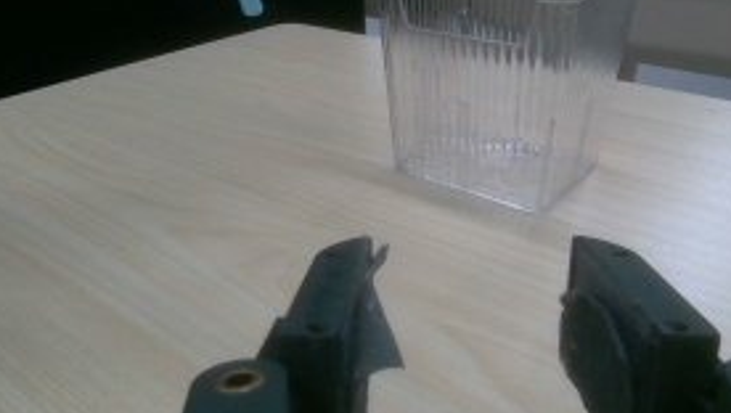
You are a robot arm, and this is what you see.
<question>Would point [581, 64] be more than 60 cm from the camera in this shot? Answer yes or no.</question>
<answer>No</answer>
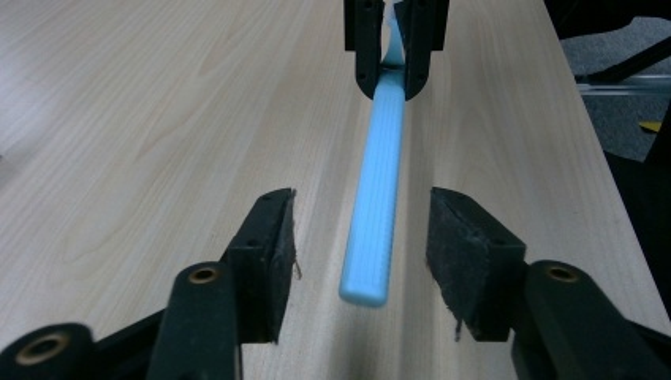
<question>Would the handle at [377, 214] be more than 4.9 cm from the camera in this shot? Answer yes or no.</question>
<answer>Yes</answer>
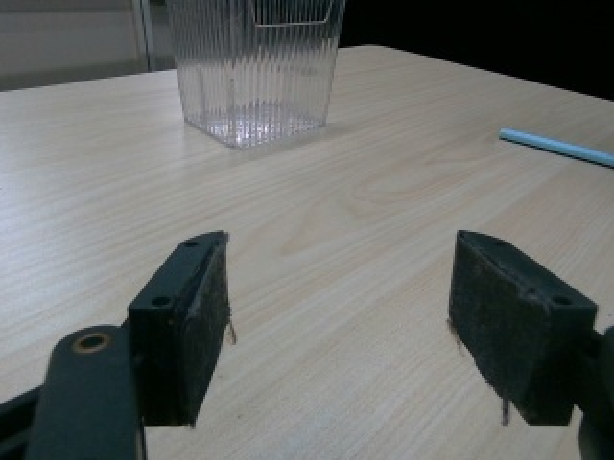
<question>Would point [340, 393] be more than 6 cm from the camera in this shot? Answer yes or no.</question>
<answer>Yes</answer>
